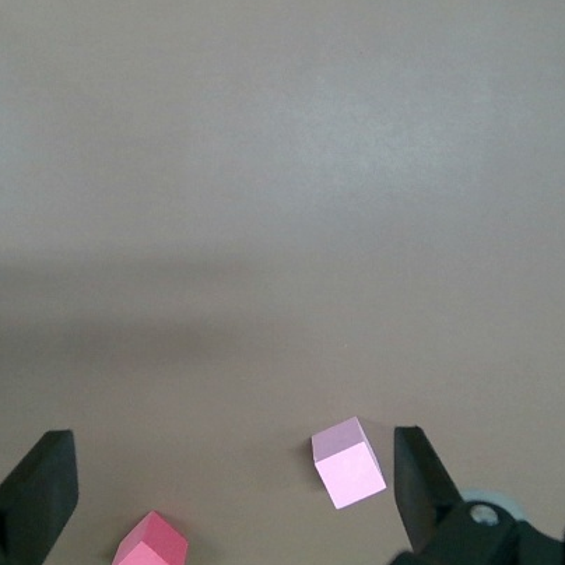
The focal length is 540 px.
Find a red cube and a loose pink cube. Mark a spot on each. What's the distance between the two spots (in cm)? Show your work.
Red cube: pixel (151, 544), depth: about 60.2 cm
Loose pink cube: pixel (348, 463), depth: about 58.5 cm
Difference across the image: about 24.0 cm
Depth difference = 60.2 - 58.5 = 1.7 cm
Total distance = sqrt(difference across the image^2 + depth difference^2) = sqrt(24.0^2 + 1.7^2) = 24.1 cm
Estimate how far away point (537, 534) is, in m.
0.107
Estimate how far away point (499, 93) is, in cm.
60.6
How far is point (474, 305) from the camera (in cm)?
62.8
